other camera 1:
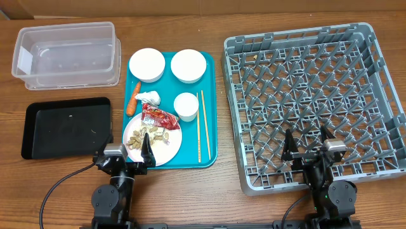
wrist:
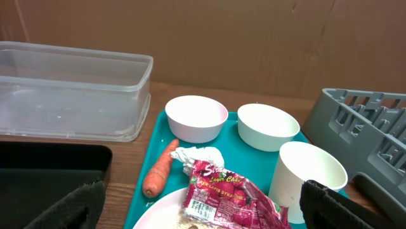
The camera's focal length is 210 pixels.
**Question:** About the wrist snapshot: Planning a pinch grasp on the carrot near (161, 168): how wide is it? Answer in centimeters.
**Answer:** Approximately 2.4 centimetres.

